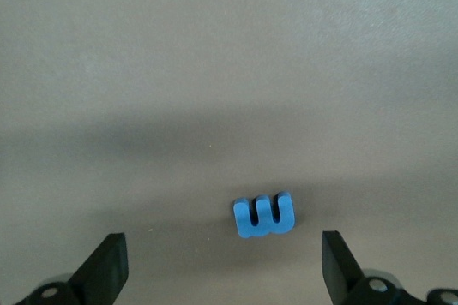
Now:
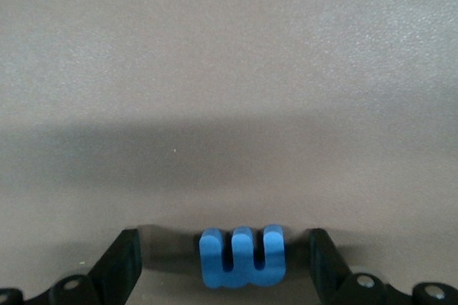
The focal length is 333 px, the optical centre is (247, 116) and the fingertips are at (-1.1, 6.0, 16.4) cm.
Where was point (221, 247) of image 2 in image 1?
[249, 210]
